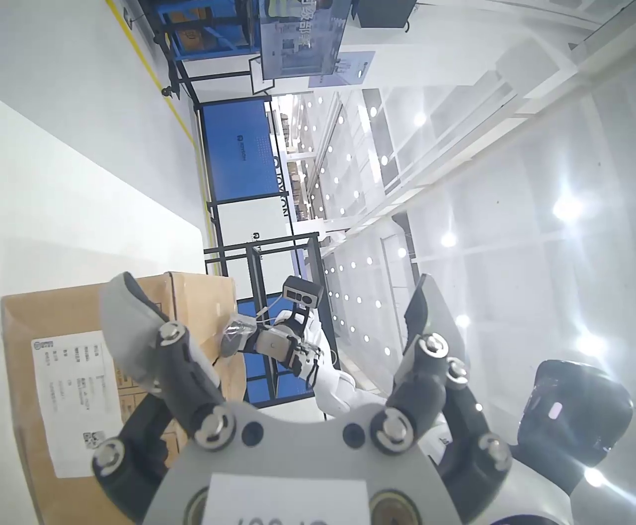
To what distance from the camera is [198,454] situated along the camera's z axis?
5.4 cm

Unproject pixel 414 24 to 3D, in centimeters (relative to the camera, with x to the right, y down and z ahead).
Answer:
(137.4, -300.8, 272.0)

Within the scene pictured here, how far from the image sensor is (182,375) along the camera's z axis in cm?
6.7

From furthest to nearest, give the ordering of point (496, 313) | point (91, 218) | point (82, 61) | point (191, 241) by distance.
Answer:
point (496, 313), point (82, 61), point (191, 241), point (91, 218)

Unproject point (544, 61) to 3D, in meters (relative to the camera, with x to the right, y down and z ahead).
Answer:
(3.307, -2.825, 2.826)

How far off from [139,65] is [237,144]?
1.466 meters

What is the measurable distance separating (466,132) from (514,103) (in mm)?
835

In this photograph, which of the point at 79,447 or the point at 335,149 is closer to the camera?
the point at 79,447

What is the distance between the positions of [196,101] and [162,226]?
3611mm

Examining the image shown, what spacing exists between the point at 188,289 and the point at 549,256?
5.297 m

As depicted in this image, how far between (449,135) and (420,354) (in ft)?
18.694

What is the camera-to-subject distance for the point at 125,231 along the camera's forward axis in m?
0.414

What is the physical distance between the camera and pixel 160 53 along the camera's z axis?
2.291 meters

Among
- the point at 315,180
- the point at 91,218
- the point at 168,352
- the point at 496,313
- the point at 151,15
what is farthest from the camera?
the point at 315,180

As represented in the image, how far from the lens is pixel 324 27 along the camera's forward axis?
7.047 ft

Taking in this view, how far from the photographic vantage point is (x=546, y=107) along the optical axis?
3.410m

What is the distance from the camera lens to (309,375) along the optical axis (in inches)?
17.33

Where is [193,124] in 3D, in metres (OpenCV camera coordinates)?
(-1.489, -1.908, 3.107)

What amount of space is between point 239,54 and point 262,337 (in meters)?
3.430

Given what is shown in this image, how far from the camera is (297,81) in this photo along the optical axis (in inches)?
117.52

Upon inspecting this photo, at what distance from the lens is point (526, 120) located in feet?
11.689

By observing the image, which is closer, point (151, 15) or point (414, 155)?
point (151, 15)

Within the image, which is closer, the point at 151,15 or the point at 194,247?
the point at 194,247
